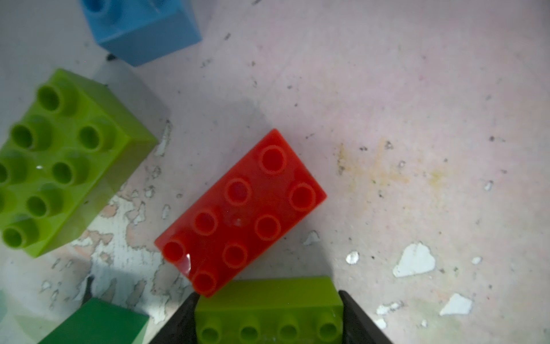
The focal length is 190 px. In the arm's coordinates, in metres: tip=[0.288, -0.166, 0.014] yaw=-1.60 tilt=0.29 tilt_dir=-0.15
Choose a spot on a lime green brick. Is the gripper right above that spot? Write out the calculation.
Lime green brick: at (268, 316)
Spot straight below the gripper: (269, 293)
Gap right in the image ~ -0.001 m
Gap up in the image ~ 0.004 m
Image right, in the arm's axes = (cos(yaw), sin(yaw)) = (cos(-1.60), sin(-1.60)) = (-0.029, -1.000)
Image up, in the arm's axes = (-sin(yaw), cos(yaw)) = (1.000, -0.029)
Move = gap right * image right + gap up * image up = -0.001 * (-0.029, -1.000) + 0.004 * (1.000, -0.029) = (0.004, 0.001) m
New position = tip + move = (0.288, -0.166) + (0.004, 0.001) = (0.292, -0.165) m
Length of the move = sqrt(0.004**2 + 0.001**2) = 0.004 m
Lined up (within 0.02 m)? 0.004 < 0.02, so yes
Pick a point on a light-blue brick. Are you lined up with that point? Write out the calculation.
Light-blue brick: at (142, 26)
Spot straight below the gripper: (269, 293)
Gap right in the image ~ -0.040 m
Gap up in the image ~ 0.102 m
Image right, in the arm's axes = (cos(yaw), sin(yaw)) = (cos(-1.60), sin(-1.60)) = (-0.029, -1.000)
Image up, in the arm's axes = (-sin(yaw), cos(yaw)) = (1.000, -0.029)
Move = gap right * image right + gap up * image up = -0.040 * (-0.029, -1.000) + 0.102 * (1.000, -0.029) = (0.103, 0.037) m
New position = tip + move = (0.288, -0.166) + (0.103, 0.037) = (0.391, -0.129) m
Length of the move = sqrt(0.103**2 + 0.037**2) = 0.109 m
Lined up (within 0.02 m)? 0.109 >= 0.02, so no
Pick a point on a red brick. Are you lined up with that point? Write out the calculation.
Red brick: at (241, 214)
Spot straight below the gripper: (269, 293)
Gap right in the image ~ -0.010 m
Gap up in the image ~ 0.043 m
Image right, in the arm's axes = (cos(yaw), sin(yaw)) = (cos(-1.60), sin(-1.60)) = (-0.029, -1.000)
Image up, in the arm's axes = (-sin(yaw), cos(yaw)) = (1.000, -0.029)
Move = gap right * image right + gap up * image up = -0.010 * (-0.029, -1.000) + 0.043 * (1.000, -0.029) = (0.043, 0.009) m
New position = tip + move = (0.288, -0.166) + (0.043, 0.009) = (0.331, -0.157) m
Length of the move = sqrt(0.043**2 + 0.009**2) = 0.044 m
Lined up (within 0.02 m)? 0.044 >= 0.02, so no
